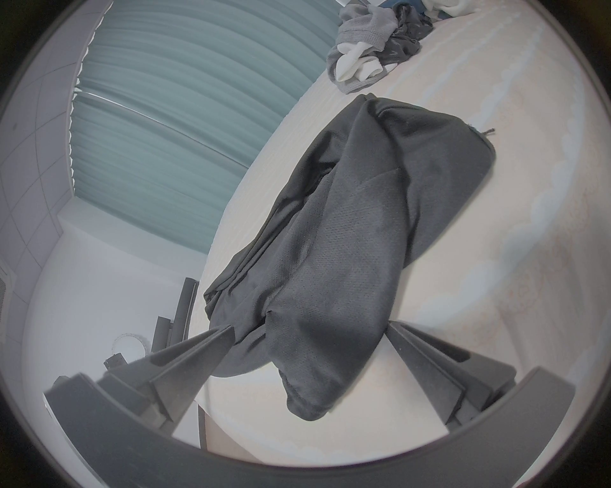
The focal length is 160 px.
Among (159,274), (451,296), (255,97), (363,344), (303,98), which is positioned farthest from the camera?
(159,274)

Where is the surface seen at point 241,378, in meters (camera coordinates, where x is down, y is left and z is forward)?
(0.194, 0.092, 0.187)

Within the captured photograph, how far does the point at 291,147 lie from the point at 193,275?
247.3 centimetres

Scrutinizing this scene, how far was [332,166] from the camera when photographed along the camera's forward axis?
0.526ft

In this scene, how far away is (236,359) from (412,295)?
24.4 centimetres

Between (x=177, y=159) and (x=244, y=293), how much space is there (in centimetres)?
185.0

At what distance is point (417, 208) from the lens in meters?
0.09

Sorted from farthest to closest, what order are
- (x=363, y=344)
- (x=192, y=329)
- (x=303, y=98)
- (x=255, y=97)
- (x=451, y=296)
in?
(x=255, y=97)
(x=303, y=98)
(x=192, y=329)
(x=363, y=344)
(x=451, y=296)

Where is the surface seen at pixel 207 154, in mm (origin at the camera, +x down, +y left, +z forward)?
(-878, 950, 1352)

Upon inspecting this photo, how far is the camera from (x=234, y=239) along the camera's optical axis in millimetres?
523

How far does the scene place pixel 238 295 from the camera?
28.3 cm

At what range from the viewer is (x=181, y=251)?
2.17 metres

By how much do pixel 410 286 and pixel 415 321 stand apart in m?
0.02

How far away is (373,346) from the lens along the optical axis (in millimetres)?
85

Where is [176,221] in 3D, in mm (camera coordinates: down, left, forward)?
(-301, 1747, 1880)

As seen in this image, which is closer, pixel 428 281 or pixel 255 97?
pixel 428 281

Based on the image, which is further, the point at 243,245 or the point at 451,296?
the point at 243,245

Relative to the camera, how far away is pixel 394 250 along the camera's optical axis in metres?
0.09

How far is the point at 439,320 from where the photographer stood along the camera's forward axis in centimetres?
6.6

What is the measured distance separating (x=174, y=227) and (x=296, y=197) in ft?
8.30

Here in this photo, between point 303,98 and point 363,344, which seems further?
point 303,98

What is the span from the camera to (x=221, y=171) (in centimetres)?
151.0

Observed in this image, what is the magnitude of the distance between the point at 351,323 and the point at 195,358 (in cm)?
8.6
